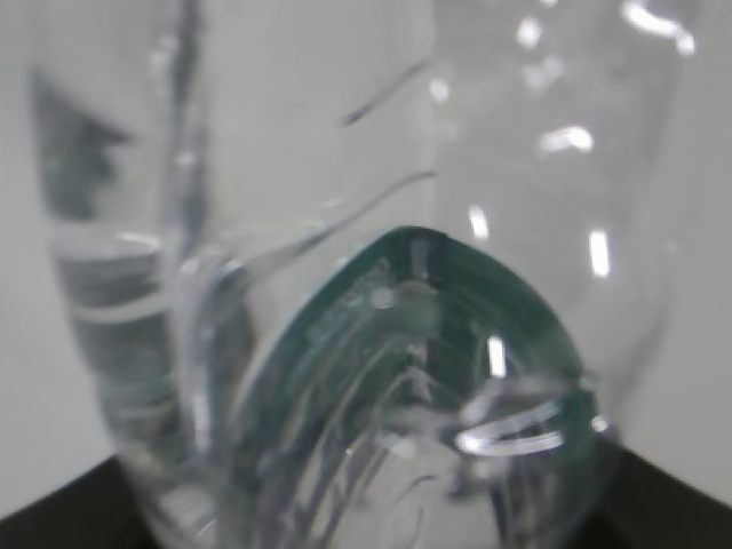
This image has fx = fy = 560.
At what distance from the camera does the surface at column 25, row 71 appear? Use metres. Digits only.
0.320
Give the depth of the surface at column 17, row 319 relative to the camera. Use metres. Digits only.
0.344
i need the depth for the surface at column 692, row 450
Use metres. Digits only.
0.297
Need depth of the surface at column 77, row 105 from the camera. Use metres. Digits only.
0.288
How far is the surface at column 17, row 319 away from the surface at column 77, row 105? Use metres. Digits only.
0.144
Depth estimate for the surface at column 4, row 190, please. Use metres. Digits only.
0.324
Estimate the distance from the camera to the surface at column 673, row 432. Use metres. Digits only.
0.302
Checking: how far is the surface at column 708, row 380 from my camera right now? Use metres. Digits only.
0.299
